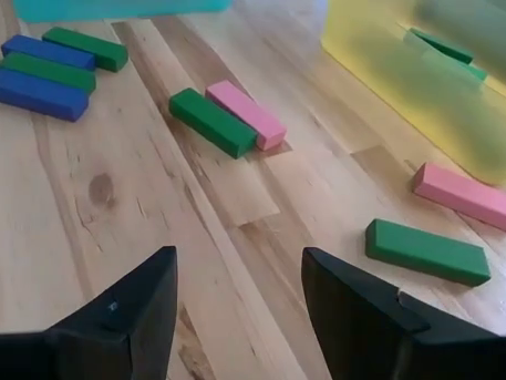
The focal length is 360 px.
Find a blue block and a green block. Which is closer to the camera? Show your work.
Blue block: pixel (12, 88), depth ~ 27.5 cm
Green block: pixel (405, 247), depth ~ 22.7 cm
Comparison: 22.7 < 27.5
Closer to the camera: green block
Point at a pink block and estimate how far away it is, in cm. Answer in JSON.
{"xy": [224, 93], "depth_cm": 30.5}
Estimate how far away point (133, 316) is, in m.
0.06
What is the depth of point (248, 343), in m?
0.19
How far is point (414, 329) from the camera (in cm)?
6.1
